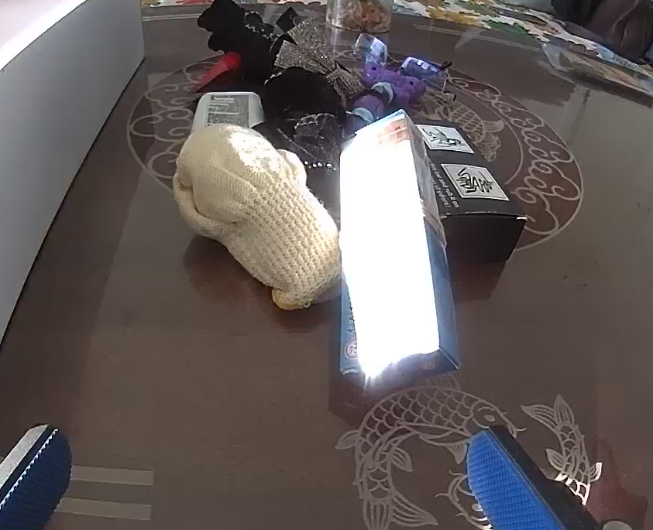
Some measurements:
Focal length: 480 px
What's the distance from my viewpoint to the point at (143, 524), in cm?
13.6

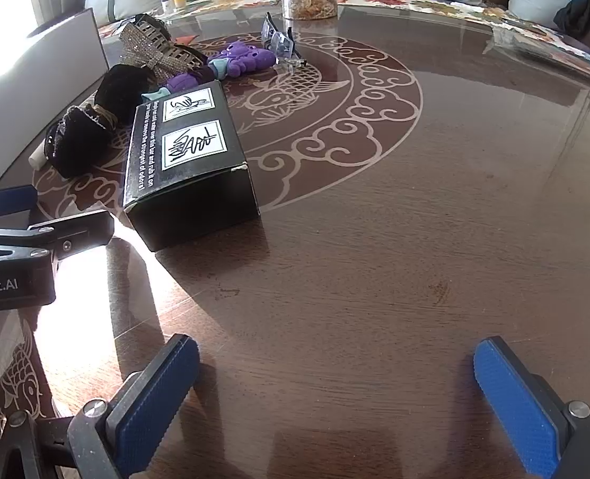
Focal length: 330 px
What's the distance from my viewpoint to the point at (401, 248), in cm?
13.6

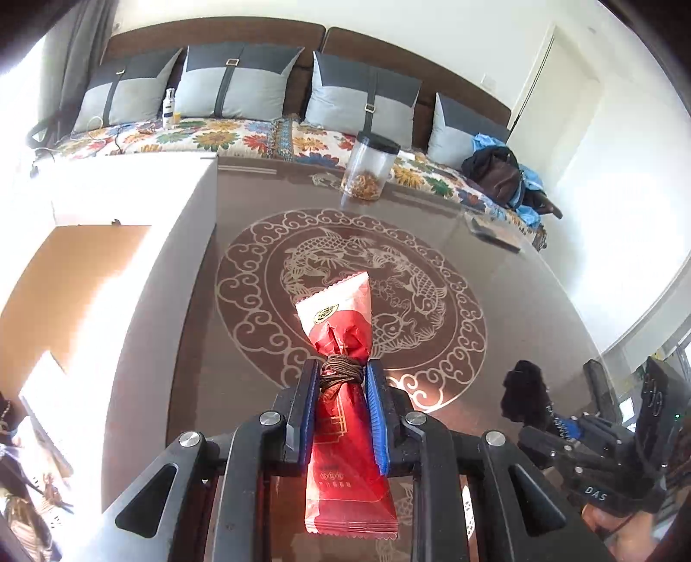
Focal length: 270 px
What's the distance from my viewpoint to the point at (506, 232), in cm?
61.7

